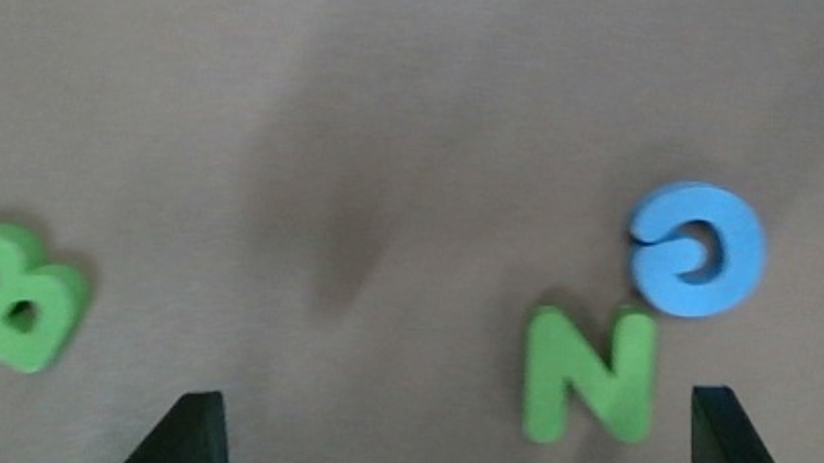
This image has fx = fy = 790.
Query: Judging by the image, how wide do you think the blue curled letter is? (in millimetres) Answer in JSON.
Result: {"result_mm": 31}
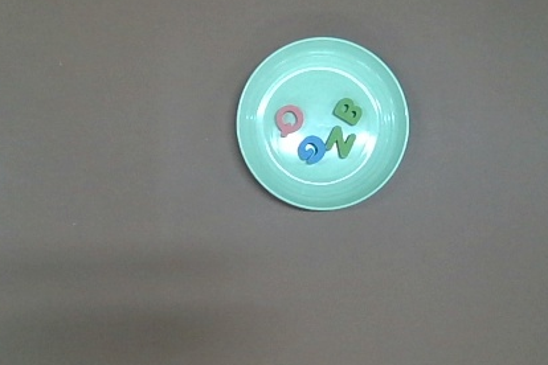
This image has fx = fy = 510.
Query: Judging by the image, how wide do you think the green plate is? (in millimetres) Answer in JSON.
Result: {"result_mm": 196}
